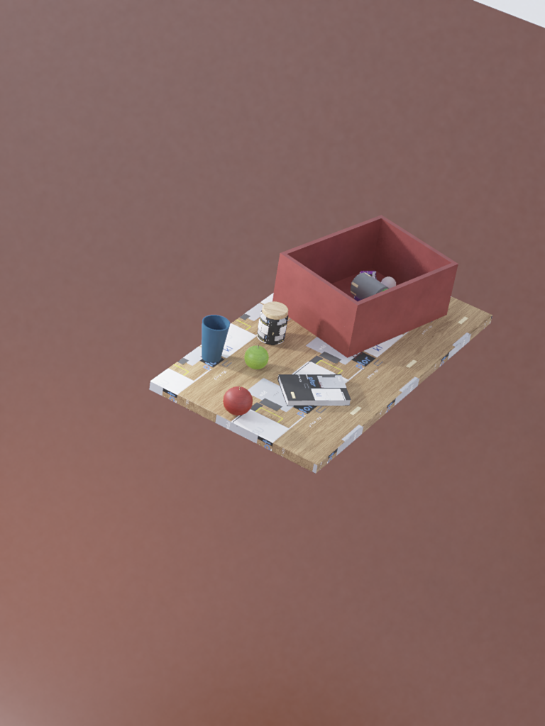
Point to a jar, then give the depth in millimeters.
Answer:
(272, 323), 5424 millimeters

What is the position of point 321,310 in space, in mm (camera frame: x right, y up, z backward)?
(131, 141, -5489)

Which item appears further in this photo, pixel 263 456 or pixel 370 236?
pixel 263 456

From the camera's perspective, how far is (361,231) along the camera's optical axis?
5737 mm

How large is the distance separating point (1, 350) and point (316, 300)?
1653 millimetres

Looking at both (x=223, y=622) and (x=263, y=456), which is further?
(x=263, y=456)

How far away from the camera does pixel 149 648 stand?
5697 mm

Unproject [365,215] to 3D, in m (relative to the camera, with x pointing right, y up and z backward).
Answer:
(0.360, 0.568, -7.866)

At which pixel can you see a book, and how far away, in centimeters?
[314,390], 529.2 centimeters

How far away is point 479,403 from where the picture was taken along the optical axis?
6922 mm

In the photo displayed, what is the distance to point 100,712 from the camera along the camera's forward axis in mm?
5464

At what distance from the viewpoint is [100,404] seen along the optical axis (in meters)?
6.61

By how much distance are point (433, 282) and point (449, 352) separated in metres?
0.20

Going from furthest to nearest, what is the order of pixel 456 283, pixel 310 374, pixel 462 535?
pixel 456 283 → pixel 462 535 → pixel 310 374

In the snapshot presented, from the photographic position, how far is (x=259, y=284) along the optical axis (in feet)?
24.11

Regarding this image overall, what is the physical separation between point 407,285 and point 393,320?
0.11m

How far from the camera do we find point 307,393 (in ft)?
17.32

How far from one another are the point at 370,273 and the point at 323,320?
302 millimetres

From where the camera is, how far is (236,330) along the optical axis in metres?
5.51
